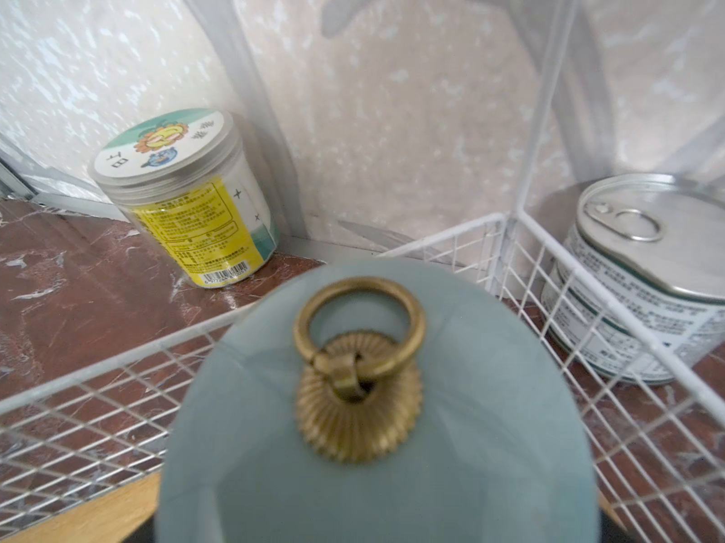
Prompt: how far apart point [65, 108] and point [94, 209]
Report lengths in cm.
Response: approx. 9cm

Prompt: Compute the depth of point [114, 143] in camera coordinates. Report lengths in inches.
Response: approx. 8in

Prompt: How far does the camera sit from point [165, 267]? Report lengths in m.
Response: approx. 0.25m

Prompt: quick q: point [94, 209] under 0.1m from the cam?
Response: no

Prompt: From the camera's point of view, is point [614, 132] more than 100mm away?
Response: yes

